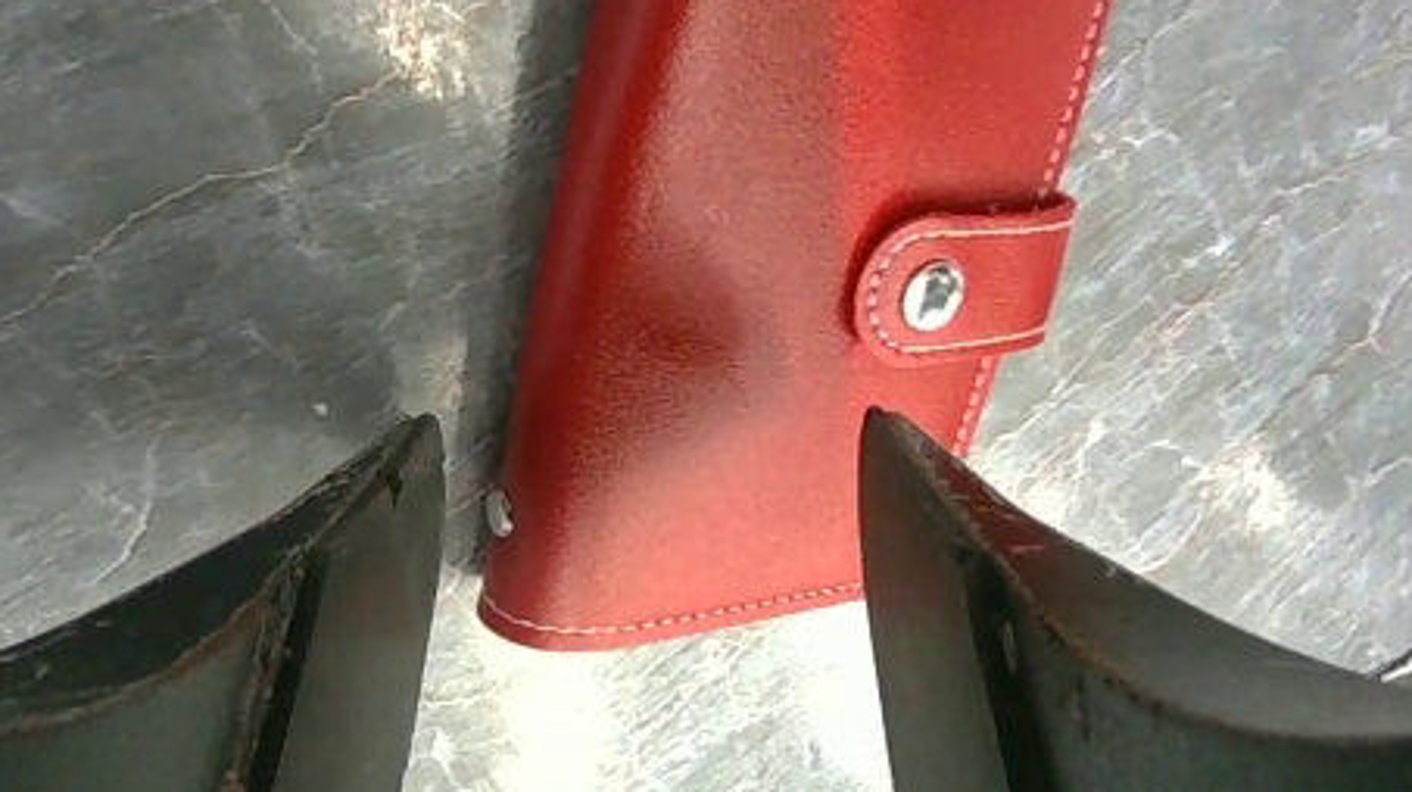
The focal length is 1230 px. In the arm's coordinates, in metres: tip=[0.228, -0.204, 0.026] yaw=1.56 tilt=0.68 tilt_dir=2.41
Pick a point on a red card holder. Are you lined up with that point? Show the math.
Red card holder: pixel (808, 229)
Where the gripper would land if it went straight down: (629, 432)
Gap right in the image ≈ 0.025 m
Gap up in the image ≈ 0.023 m
Image right, in the arm's axes = (cos(yaw), sin(yaw)) = (cos(1.56), sin(1.56)) = (0.011, 1.000)
Image up, in the arm's axes = (-sin(yaw), cos(yaw)) = (-1.000, 0.011)
Move = gap right · image right + gap up · image up = 0.025 · (0.011, 1.000) + 0.023 · (-1.000, 0.011) = (-0.023, 0.025) m
Target = tip + move = (0.228, -0.204) + (-0.023, 0.025) = (0.205, -0.179) m
Distance to move = √((-0.023)² + 0.025²) = 0.034 m
Lined up (within 0.02 m)? 0.034 ≥ 0.02, so no
